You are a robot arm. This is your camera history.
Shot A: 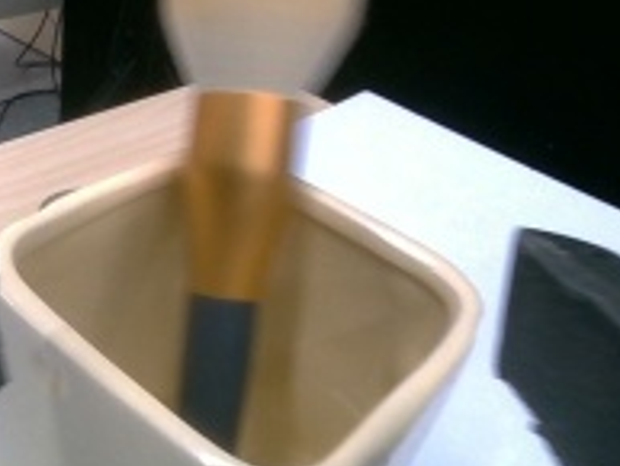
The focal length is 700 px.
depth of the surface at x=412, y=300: 16 centimetres
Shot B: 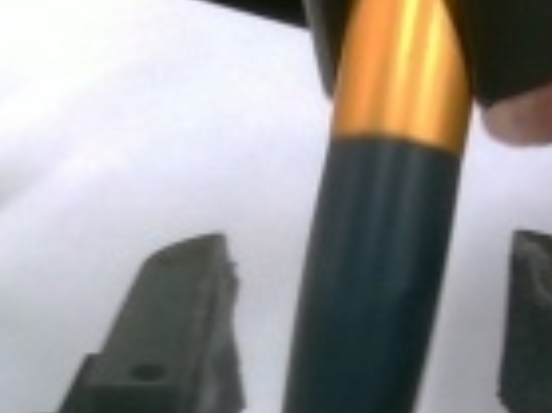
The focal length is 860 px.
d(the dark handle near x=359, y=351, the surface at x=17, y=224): 26 centimetres
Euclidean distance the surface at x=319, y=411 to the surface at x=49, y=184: 28 centimetres
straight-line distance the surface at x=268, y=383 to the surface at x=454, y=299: 9 centimetres
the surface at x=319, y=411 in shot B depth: 8 centimetres
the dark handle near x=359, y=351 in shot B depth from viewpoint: 9 centimetres
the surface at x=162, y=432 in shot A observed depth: 10 centimetres
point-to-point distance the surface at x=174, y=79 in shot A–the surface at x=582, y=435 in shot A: 138 centimetres
